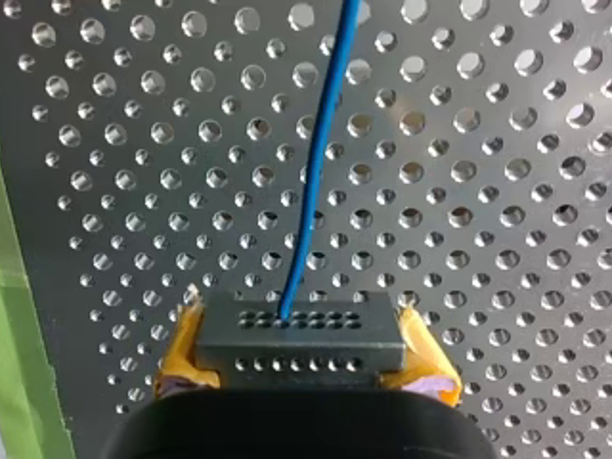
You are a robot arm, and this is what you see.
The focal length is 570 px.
Does the spot at [6, 35] sit beyond the 4.5 in mark from the camera? Answer yes or no.
Answer:
Yes
Checking: how far is the spot at [576, 182] from the spot at [588, 356]? Reply in plain English.
Answer:
Roughly 3.4 in in a straight line.
how far is it the spot at [6, 35] to the spot at [542, 278]
Reply in plain English.
Answer:
I get 9.4 in.
Is the spot at [588, 356] more remote from the camera than the spot at [576, 182]? Answer yes or no.
Answer:
Yes
How far does the camera sit from the spot at [308, 115]? Reply in plain English.
Answer:
Approximately 8.9 in.
So how far away from us is the spot at [542, 278] in this picture? Reply in plain English.
Answer:
Its depth is about 9.7 in.
What depth does the camera see the spot at [62, 366] at? Reply in plain English.
Answer:
Somewhere near 11.7 in.
